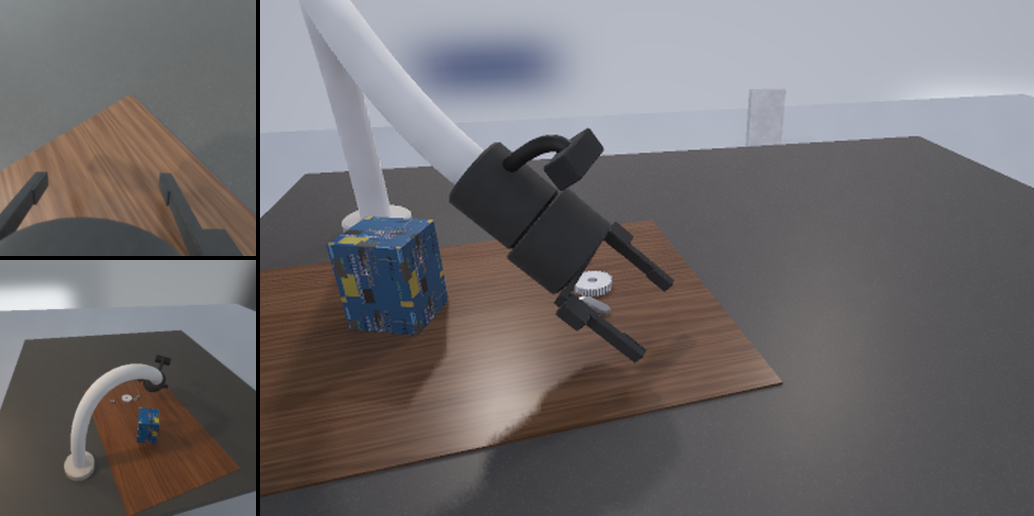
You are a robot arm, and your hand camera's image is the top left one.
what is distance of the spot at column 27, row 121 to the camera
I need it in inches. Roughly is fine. Approximately 10 in
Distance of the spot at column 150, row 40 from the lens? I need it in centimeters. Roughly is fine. Approximately 31 cm
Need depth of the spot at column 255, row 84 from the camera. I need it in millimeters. Approximately 238 mm
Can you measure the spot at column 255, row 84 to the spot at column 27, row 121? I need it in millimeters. Approximately 296 mm
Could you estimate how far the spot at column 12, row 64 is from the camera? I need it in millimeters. Approximately 316 mm
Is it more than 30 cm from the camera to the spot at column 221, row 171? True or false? False
